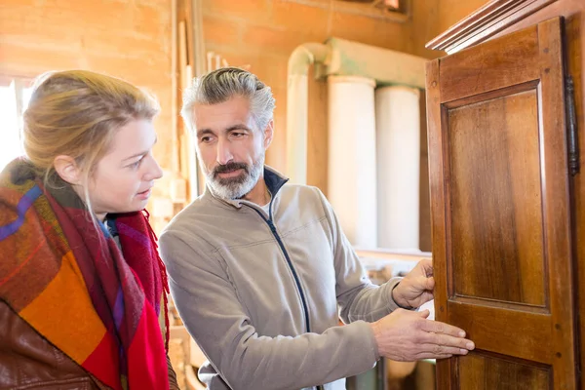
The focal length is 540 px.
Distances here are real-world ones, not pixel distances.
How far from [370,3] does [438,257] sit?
2478 mm

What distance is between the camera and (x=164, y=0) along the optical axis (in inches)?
115

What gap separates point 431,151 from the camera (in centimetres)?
129

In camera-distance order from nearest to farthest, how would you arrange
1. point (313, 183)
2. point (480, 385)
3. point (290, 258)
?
point (480, 385)
point (290, 258)
point (313, 183)

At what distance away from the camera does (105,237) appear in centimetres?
115

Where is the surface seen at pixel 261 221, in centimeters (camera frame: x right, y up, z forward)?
(-8, -7, 149)

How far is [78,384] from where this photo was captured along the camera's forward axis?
102 cm

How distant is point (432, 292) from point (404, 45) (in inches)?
93.6

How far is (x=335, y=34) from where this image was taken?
3.29 metres

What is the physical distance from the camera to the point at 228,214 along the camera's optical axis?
4.85 ft

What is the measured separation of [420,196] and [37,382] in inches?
107

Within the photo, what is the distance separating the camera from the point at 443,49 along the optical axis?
1362mm

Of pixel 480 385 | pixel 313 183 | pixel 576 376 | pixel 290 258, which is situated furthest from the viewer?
pixel 313 183

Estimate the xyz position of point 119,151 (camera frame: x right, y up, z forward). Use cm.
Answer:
(-36, 9, 111)

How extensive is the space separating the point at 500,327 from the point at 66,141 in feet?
3.17

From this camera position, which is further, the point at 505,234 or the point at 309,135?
the point at 309,135

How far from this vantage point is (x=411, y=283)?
4.77ft

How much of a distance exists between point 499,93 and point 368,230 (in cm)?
189

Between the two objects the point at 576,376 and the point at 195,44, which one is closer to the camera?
the point at 576,376

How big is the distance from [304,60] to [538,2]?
76.2 inches

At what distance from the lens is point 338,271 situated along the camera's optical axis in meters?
1.67

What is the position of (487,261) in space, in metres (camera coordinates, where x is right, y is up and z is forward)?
(0.42, -0.14, 1.17)

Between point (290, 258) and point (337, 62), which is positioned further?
point (337, 62)
